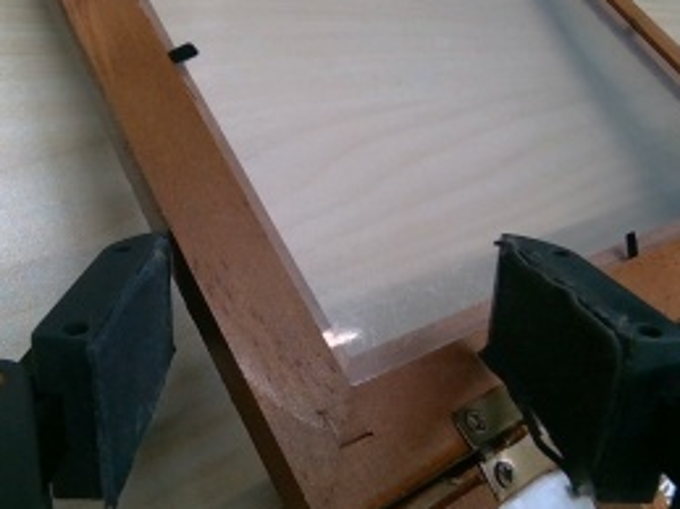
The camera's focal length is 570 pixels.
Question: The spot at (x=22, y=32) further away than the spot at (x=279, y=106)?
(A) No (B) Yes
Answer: (A) No

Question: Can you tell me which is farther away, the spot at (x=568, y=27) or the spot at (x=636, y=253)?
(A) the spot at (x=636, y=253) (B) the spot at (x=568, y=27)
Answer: (B) the spot at (x=568, y=27)

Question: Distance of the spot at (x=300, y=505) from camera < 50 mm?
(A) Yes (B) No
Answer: (B) No

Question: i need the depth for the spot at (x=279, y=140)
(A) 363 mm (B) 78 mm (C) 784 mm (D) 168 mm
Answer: (D) 168 mm

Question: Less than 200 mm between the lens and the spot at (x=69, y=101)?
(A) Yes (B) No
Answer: (A) Yes

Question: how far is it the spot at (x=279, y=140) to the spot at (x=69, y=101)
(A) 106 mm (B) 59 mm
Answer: (B) 59 mm

